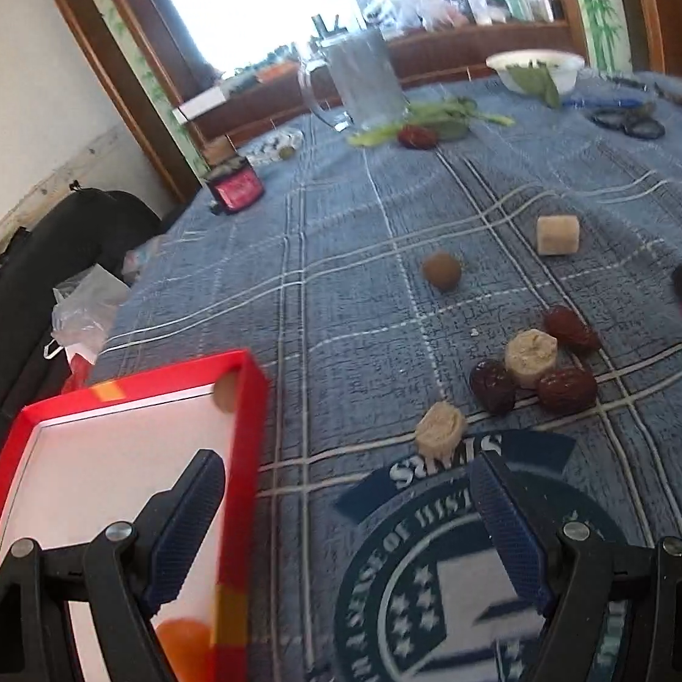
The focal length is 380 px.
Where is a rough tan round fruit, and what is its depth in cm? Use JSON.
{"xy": [441, 269], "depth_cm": 20.8}
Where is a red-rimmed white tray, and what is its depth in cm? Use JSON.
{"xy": [81, 462], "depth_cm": 21.7}
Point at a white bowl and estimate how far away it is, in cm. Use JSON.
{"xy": [570, 70], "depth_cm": 34.0}
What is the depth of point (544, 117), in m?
0.34
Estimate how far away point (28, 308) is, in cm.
76.7
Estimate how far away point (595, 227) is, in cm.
19.3
